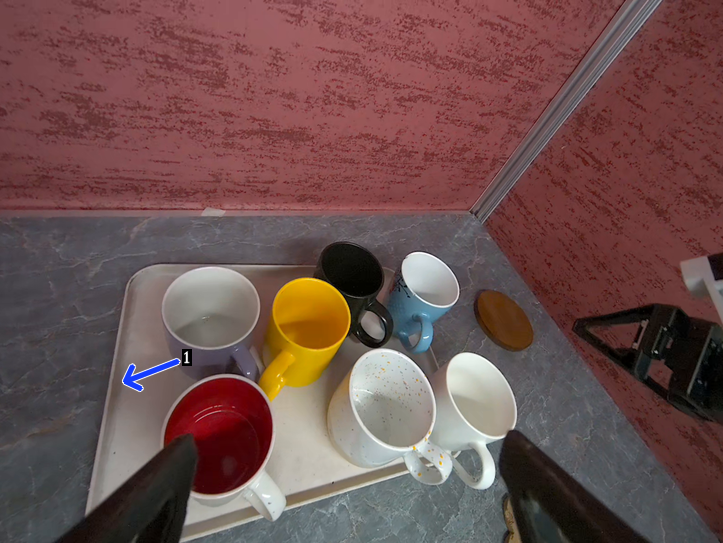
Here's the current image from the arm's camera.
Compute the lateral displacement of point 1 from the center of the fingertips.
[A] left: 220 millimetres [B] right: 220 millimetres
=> [A]
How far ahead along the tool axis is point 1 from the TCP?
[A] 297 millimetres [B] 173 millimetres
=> [B]
